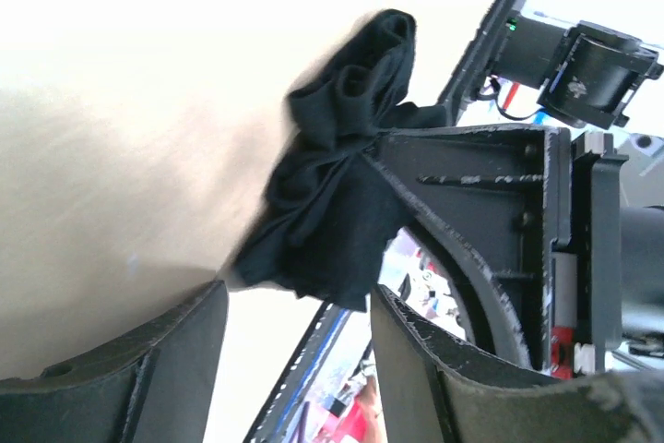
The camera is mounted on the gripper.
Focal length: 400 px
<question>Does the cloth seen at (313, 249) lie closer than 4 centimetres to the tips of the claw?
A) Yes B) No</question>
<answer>A</answer>
